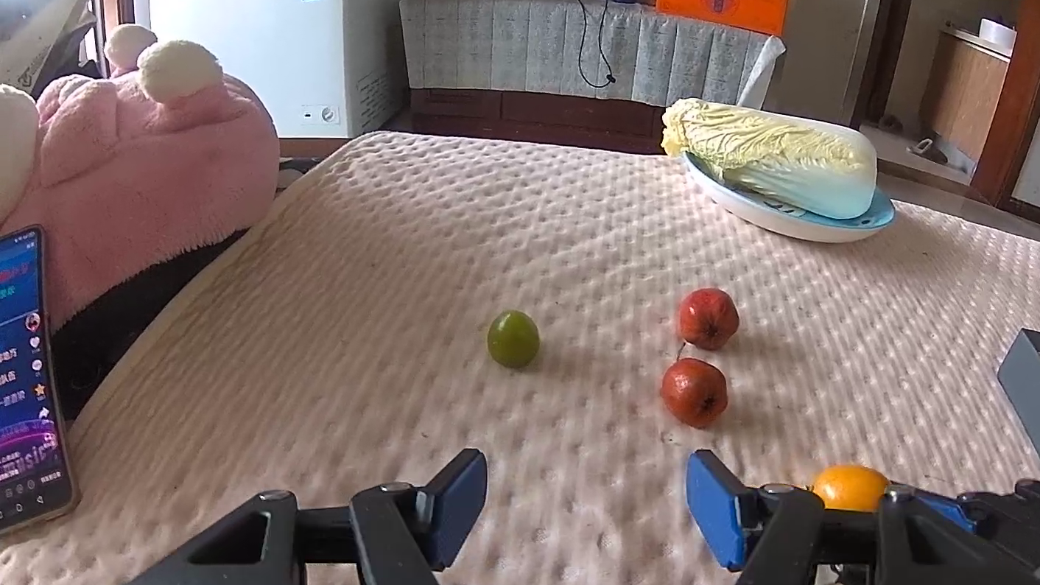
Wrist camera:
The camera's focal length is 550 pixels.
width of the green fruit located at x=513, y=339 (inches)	1.1
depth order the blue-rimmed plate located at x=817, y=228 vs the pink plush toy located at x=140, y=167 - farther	blue-rimmed plate
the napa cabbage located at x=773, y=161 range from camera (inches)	17.0
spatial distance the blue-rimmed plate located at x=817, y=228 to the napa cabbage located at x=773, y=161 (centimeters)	7.5
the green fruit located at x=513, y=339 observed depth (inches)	10.5
